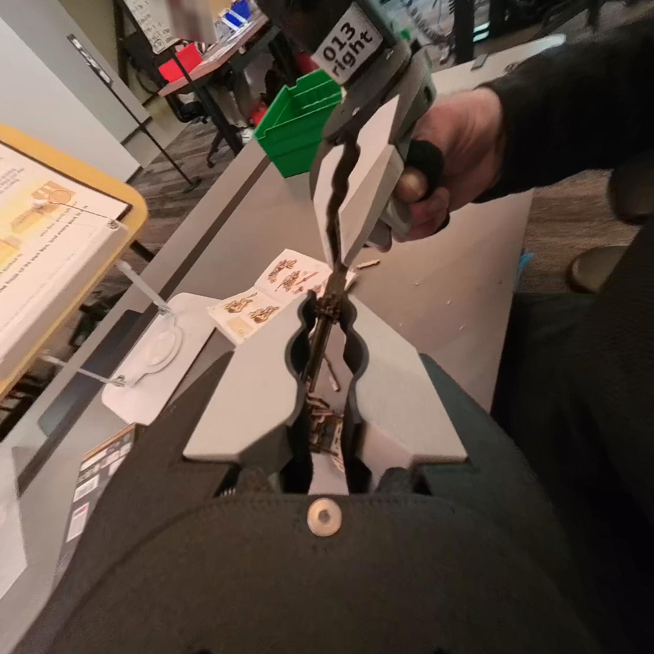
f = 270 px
Operator: depth from camera for the green bin @ (293, 130)
Answer in a sentence.
Robot: Seen from the camera, the green bin @ (293, 130) lies at a depth of 51.4 centimetres.
Operator: Identify whichever of the grey table @ (442, 318) and the open instruction leaflet @ (276, 293) lies farther from the camera. Answer in a sentence.
Robot: Out of the grey table @ (442, 318) and the open instruction leaflet @ (276, 293), the one further from the camera is the open instruction leaflet.
Operator: Depth of the spot at (76, 150) from the viewer? Answer in a sentence.
Robot: In camera coordinates, the spot at (76, 150) has a depth of 344.5 centimetres.
Operator: Distance of the spot at (151, 196) from the lens? Answer in a sentence.
Robot: From where the picture was taken, the spot at (151, 196) is about 332.9 centimetres away.
